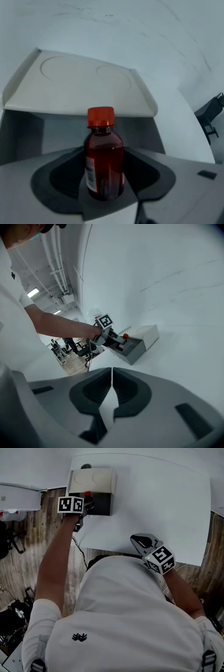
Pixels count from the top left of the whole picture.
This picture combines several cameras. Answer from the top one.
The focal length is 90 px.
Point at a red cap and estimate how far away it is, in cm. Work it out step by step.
Location: (100, 117)
Edge pixels: (100, 106), (101, 127)
Size in the image = sqrt((101 - 100)^2 + (127 - 106)^2) = 21 px
Actual size ≈ 2.2 cm
Distance from the camera = focal length * actual size / size in the image = 90 * 2.2 / 21 = 9.4 cm
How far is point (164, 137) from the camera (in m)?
0.210
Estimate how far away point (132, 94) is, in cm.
15.5
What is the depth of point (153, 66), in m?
0.388
